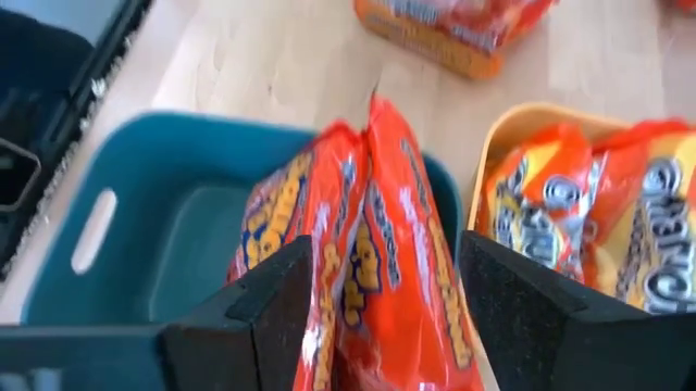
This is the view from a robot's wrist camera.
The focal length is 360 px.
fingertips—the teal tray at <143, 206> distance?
7.5 in.
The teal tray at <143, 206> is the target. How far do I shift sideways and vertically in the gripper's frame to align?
Left: 5.7 in; down: 1.3 in.
